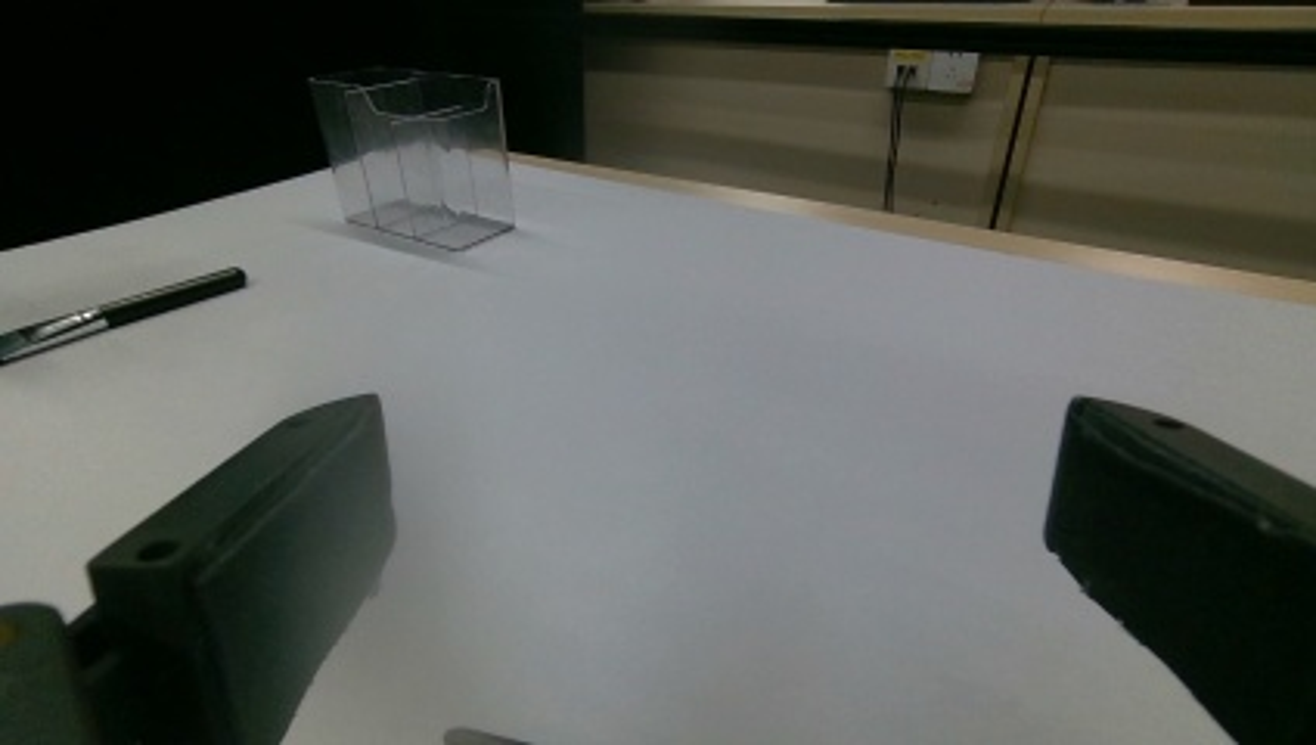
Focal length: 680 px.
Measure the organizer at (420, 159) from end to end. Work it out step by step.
True size ≈ 12.5 cm
Opposite edges: (405, 73), (424, 243)
Size in pixels = √((424 - 405)² + (243 - 73)²) = 171 px
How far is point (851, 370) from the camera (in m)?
0.313
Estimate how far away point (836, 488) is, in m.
0.244
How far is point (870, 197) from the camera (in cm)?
151.0
